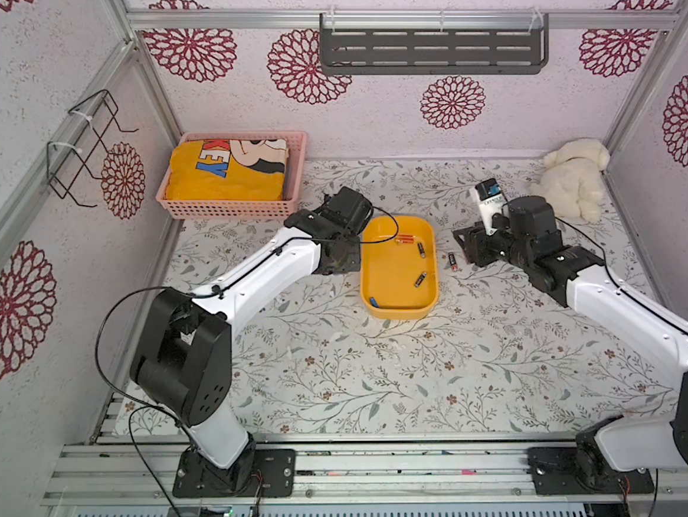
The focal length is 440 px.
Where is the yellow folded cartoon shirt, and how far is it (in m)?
(255, 169), 1.126 m
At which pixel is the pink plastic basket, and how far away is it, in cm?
(209, 174), 108.9 cm
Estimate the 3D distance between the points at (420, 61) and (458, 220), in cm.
40.2
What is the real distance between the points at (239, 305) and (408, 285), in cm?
55.7
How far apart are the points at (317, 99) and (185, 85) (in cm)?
32.6
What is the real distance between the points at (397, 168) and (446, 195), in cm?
15.9
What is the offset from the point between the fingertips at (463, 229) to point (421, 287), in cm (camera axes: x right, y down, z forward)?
-7.2, 13.8, 12.3
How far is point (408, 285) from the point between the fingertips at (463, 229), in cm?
21.0
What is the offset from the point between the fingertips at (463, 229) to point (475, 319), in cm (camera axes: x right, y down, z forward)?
4.2, 19.9, 7.8
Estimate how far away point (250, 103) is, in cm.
113.7
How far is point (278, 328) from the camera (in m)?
0.931
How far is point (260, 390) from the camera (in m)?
0.846
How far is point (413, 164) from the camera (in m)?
1.244
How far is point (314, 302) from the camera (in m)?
0.967
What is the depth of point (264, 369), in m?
0.871
